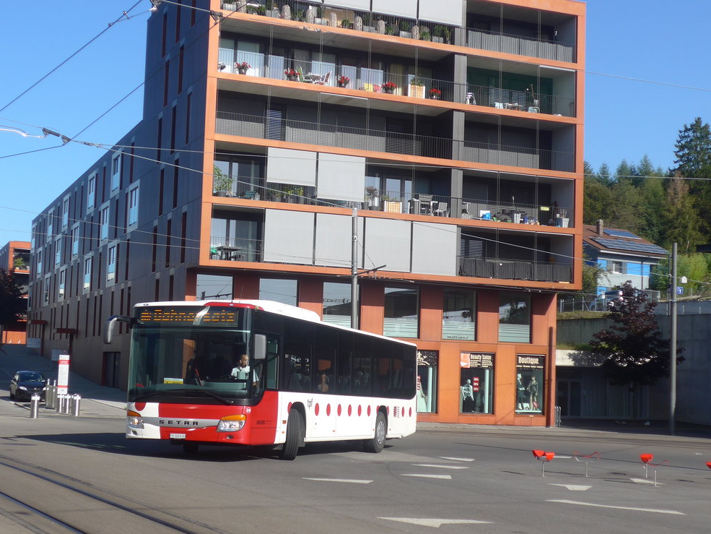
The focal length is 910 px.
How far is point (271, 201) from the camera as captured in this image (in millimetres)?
40888

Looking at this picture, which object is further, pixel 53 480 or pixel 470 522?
pixel 53 480

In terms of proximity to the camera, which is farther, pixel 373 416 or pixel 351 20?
pixel 351 20

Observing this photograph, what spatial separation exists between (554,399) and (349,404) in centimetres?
2581

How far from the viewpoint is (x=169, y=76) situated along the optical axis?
4725cm

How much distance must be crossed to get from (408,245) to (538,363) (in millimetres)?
9471

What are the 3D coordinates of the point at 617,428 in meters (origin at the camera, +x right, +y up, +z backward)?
(12.43, -7.68, -43.60)

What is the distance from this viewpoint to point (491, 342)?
147 ft

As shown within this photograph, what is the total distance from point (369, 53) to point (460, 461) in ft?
87.8

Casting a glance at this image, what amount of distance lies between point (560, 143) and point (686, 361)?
13.8 m

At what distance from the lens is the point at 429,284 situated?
4328 centimetres

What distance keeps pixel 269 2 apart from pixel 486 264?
620 inches

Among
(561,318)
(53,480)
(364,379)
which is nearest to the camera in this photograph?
(53,480)

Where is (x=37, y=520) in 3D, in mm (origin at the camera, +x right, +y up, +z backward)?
(-3392, -2700, -9616)

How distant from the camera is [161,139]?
157 feet

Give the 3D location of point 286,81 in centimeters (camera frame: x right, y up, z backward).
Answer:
(-310, 830, -4104)

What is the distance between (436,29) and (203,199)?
46.8 feet

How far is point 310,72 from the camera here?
42768 millimetres

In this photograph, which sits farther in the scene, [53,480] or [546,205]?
[546,205]

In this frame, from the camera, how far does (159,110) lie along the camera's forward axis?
48.6 metres

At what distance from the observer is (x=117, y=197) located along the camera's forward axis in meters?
60.4

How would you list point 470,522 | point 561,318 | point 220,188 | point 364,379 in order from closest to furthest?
point 470,522 < point 364,379 < point 220,188 < point 561,318

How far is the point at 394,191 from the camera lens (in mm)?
44612
